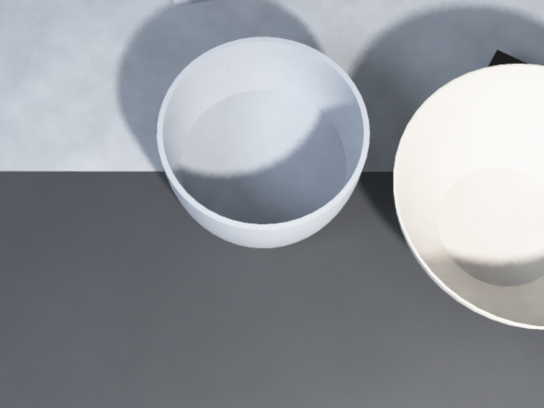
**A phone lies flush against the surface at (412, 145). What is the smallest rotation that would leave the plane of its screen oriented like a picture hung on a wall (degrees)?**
24

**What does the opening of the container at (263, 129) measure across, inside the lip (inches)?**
5

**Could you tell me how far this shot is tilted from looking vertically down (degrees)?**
20

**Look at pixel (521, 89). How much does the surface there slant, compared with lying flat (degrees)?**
66

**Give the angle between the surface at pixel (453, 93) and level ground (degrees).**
73

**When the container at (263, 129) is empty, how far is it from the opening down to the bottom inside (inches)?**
2

